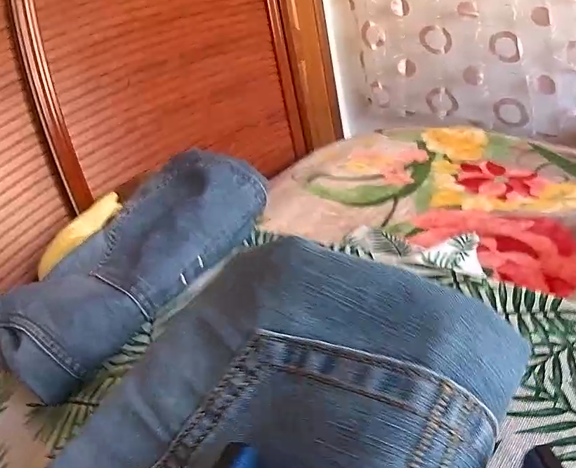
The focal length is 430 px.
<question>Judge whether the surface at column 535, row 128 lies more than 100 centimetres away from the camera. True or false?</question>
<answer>true</answer>
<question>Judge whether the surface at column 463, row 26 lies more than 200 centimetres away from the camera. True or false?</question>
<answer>false</answer>
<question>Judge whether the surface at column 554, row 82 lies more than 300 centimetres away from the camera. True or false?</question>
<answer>false</answer>
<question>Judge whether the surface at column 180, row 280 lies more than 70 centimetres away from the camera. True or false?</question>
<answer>false</answer>
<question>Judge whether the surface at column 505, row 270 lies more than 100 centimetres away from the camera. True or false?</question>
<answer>false</answer>
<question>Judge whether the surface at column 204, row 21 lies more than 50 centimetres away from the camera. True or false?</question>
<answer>true</answer>
